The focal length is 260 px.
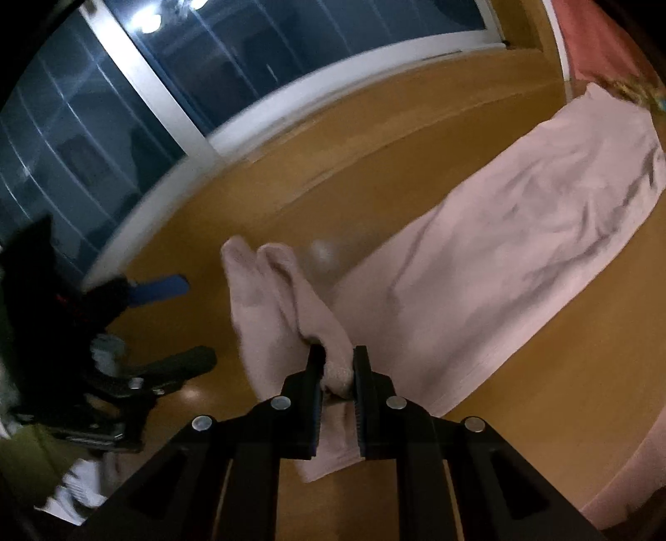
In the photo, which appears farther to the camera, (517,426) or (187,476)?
(517,426)

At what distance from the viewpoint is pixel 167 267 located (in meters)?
0.292

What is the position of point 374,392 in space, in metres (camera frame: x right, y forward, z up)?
(0.015, 0.083, -0.039)

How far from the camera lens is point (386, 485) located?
11.7cm

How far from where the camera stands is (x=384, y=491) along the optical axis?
0.114m

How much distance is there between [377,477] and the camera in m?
0.122

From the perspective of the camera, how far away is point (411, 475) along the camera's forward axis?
4.5 centimetres

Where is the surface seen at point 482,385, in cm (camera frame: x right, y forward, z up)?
(8.6, 11.9, -5.9)

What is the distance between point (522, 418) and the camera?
4.03 inches

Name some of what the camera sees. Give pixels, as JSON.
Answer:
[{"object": "garment", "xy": [520, 233]}]

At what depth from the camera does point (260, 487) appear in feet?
0.137

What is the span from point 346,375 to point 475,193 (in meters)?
0.173

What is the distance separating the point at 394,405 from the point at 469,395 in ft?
0.255

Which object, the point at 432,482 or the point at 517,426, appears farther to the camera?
the point at 517,426

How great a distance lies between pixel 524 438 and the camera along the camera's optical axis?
94 mm

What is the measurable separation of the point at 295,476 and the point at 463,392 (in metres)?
0.127

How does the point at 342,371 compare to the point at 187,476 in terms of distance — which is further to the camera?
the point at 342,371

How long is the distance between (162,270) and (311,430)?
0.323m
